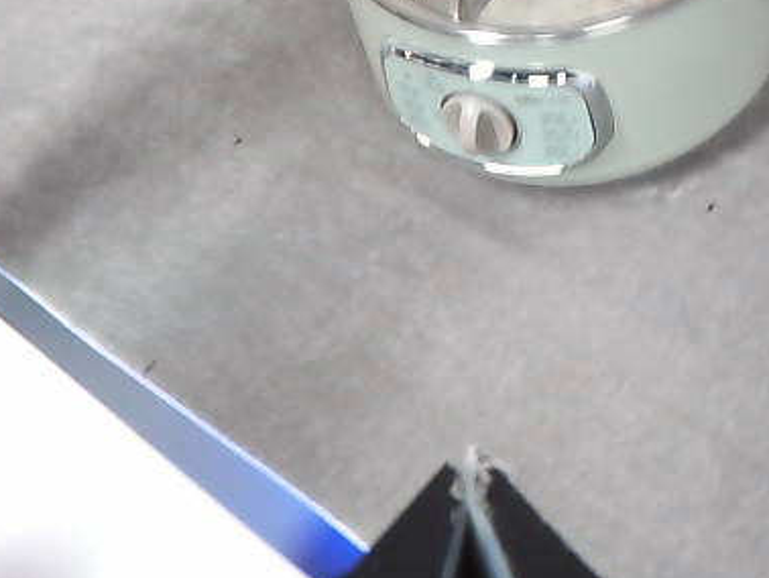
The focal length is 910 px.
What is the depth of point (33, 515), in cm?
49.4
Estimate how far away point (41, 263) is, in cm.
56.6
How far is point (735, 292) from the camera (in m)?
0.47
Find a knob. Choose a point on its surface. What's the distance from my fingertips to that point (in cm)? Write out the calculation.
Where the fingertips would meet: at (477, 485), depth ≈ 13.4 cm
Knob: at (483, 127), depth ≈ 43.9 cm
Forward = object depth - fingertip depth = 43.9 - 13.4 = 30.5 cm
Right of the fingertips ≈ 0.3 cm
Down from the fingertips ≈ -11.3 cm
Distance = √(forward² + right² + down²) = √(30.5² + 0.3² + (-11.3)²) = 32.5 cm
